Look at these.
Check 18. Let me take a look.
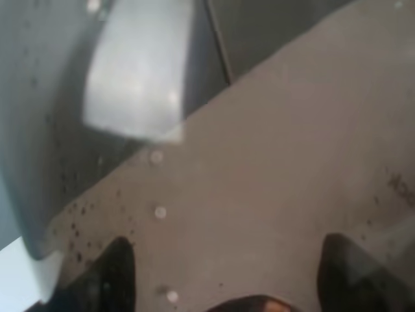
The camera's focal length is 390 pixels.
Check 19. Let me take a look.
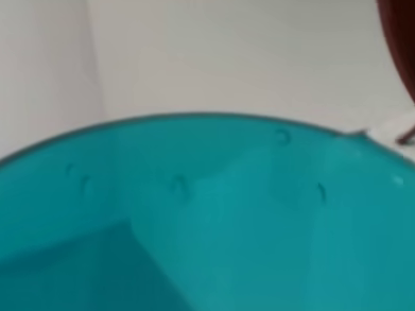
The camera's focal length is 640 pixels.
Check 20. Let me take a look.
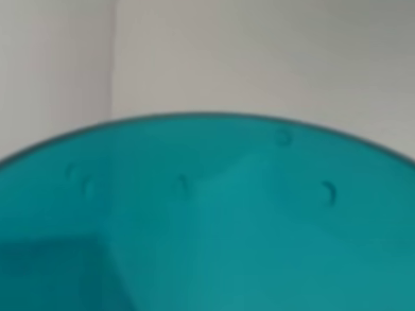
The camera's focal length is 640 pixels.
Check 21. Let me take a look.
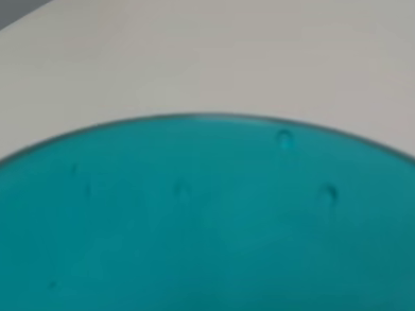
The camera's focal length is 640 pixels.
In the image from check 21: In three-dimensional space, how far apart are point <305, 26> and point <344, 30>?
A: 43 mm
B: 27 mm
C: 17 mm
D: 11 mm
B
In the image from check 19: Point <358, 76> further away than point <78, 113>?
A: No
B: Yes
A
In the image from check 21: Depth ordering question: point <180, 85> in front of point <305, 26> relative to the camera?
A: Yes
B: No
A
